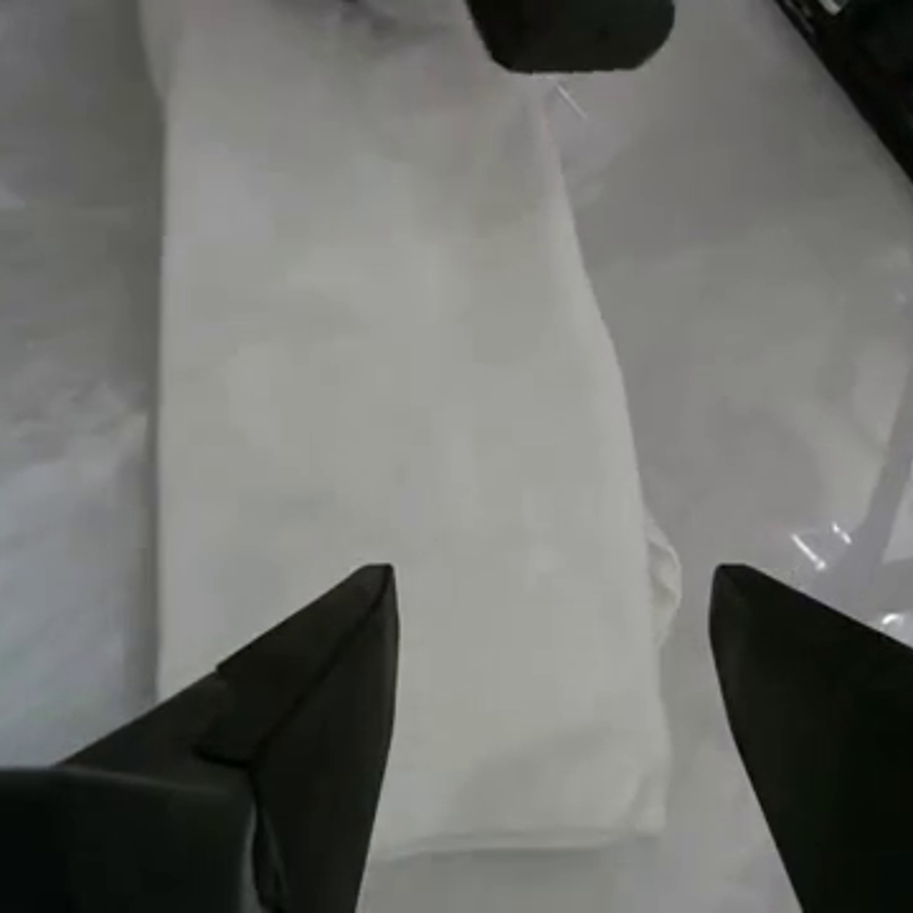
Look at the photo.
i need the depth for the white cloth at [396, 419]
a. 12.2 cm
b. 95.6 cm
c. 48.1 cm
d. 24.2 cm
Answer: d
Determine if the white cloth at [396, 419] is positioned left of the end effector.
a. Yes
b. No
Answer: a
